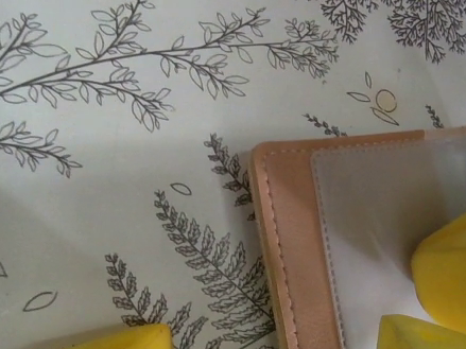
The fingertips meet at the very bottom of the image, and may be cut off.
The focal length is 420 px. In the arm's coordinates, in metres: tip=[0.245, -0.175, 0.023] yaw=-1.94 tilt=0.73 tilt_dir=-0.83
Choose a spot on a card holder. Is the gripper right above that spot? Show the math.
Card holder: pixel (295, 250)
Where the gripper would land: (259, 332)
Gap right in the picture ≈ 0.008 m
Gap up in the picture ≈ 0.020 m
Picture right, in the arm's axes = (cos(yaw), sin(yaw)) = (cos(-1.94), sin(-1.94)) = (-0.361, -0.933)
Picture up, in the arm's axes = (-sin(yaw), cos(yaw)) = (0.933, -0.361)
Move = gap right × picture right + gap up × picture up = 0.008 × (-0.361, -0.933) + 0.020 × (0.933, -0.361) = (0.016, -0.015) m
Target = tip + move = (0.245, -0.175) + (0.016, -0.015) = (0.261, -0.190) m
Length of the move = √(0.016² + (-0.015)²) = 0.022 m
Lined up (within 0.02 m)? 0.022 ≥ 0.02, so no
